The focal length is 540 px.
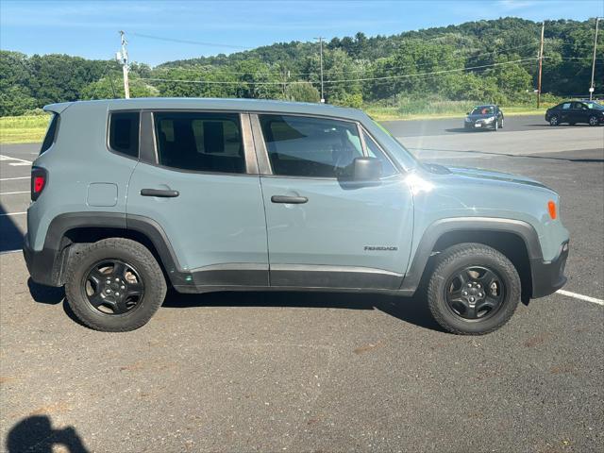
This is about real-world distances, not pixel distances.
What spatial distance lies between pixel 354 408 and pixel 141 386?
1.38 m

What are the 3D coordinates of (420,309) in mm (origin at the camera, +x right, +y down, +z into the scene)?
(1068, 745, 4863)

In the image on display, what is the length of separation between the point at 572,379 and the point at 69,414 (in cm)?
315

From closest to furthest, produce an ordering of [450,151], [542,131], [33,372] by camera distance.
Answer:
[33,372], [450,151], [542,131]

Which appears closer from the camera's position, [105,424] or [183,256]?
[105,424]

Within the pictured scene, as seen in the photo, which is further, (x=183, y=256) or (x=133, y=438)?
(x=183, y=256)

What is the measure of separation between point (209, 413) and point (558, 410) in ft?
6.74

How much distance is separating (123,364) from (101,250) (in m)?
0.92

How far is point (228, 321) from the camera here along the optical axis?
456 cm

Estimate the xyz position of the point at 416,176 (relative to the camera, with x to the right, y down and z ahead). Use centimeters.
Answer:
(87, -38, 410)

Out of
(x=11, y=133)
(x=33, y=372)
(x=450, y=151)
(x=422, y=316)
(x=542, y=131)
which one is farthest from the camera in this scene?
(x=11, y=133)

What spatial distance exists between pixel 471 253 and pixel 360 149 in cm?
116

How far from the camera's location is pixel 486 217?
407 centimetres

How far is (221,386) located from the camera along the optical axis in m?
3.47

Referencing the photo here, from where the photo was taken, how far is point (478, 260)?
4133 mm

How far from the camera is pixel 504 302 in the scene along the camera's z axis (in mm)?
4184

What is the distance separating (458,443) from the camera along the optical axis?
287 centimetres

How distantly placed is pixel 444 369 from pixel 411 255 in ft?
2.86

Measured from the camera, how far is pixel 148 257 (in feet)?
13.8

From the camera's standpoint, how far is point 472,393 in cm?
338

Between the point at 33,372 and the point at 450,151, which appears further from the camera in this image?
the point at 450,151

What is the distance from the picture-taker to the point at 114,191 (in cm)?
412

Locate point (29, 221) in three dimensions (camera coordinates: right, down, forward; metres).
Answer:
(-2.17, -0.04, 4.29)
